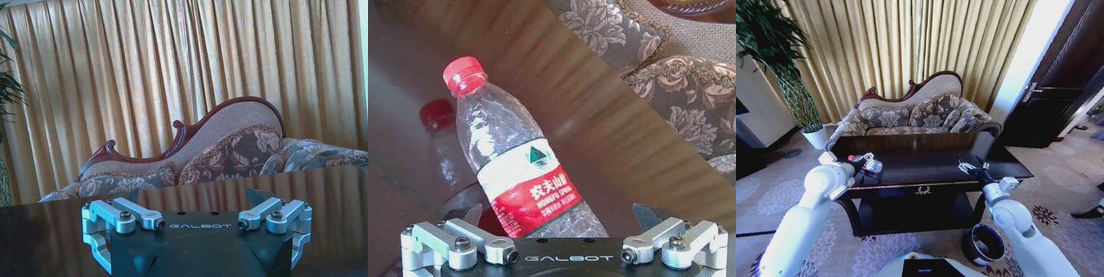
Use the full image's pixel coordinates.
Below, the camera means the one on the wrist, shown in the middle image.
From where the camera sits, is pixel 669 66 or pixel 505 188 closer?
pixel 505 188

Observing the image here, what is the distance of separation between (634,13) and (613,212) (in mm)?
1262

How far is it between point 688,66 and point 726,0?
37.9 cm

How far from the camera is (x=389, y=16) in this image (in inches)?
11.52

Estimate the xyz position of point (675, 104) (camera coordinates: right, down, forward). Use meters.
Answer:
(0.539, -0.146, 1.417)

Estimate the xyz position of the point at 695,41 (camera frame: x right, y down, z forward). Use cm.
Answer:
(67.2, -45.5, 151.3)

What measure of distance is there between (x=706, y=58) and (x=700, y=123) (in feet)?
1.020

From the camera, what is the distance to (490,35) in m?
0.372

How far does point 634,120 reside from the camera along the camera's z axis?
1.572 feet

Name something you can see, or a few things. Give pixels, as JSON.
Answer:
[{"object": "small clear plastic bottle", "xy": [525, 181]}]

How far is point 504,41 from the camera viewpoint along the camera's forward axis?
382mm

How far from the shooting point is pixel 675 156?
0.496 metres

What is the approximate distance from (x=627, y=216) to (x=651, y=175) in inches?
3.68

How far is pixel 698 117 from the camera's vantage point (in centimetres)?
143.6

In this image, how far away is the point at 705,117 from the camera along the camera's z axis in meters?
1.436

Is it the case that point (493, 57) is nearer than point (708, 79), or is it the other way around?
point (493, 57)

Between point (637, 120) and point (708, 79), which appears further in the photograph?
point (708, 79)

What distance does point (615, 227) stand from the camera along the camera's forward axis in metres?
0.335
